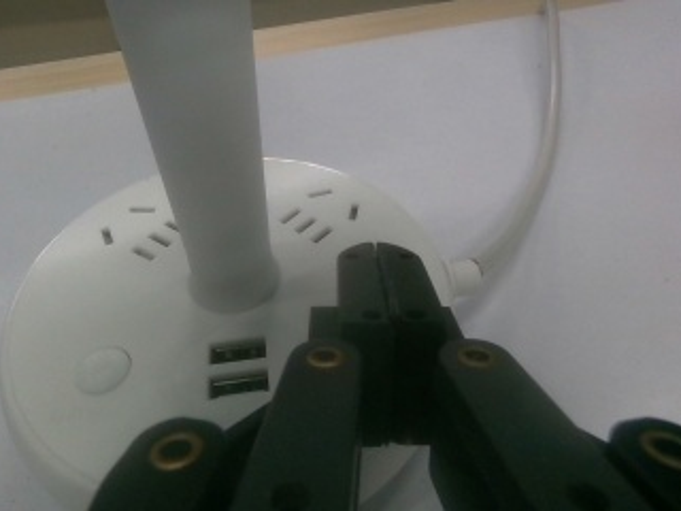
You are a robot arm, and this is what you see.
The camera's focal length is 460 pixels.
Relative to the camera, the point at (286, 303) is deeper than the point at (139, 69) by 4.2 cm.
The depth of the point at (113, 109) is 23.5 cm.
In camera coordinates, the point at (441, 222) has a depth of 18.3 cm.
The point at (445, 352) sits 7.0 cm from the camera.
The range from the camera to the point at (484, 26) is 32.3 cm.
The distance between the camera and the point at (507, 203) comes out to 19.2 cm.
